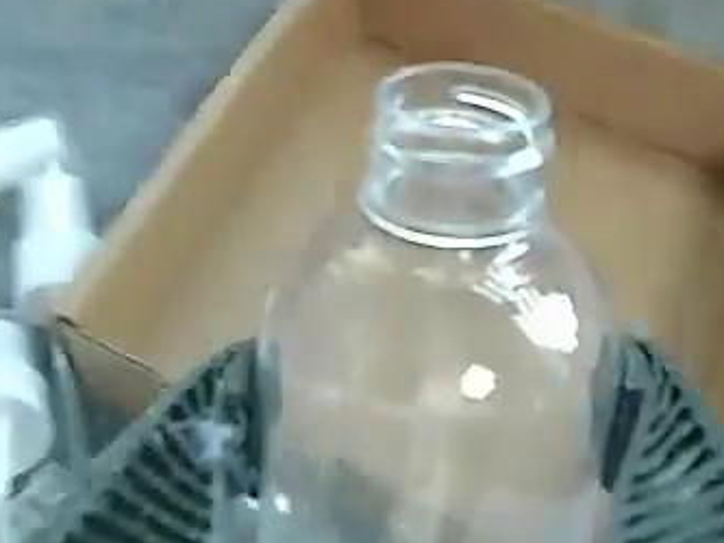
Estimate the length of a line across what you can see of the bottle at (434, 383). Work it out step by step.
Physical size ≈ 3.7 cm
Edge pixels: (261, 380), (593, 387)
Size in the image = √((593 - 261)² + (387 - 380)²) = 332 px
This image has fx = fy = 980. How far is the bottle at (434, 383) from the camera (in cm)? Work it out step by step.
Distance from the camera = focal length · physical size / size in the image = 980 · 3.7 / 332 = 10.9 cm
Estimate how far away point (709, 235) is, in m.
0.30
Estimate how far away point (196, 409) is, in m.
0.11
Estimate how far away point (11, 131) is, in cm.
27.1
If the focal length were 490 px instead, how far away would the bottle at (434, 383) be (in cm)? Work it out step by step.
Distance from the camera = focal length · physical size / size in the image = 490 · 3.7 / 332 = 5.5 cm
